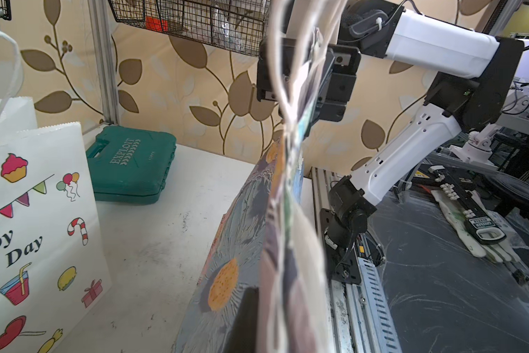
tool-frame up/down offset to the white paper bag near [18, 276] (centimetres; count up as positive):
-11
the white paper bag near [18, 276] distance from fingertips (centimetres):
28
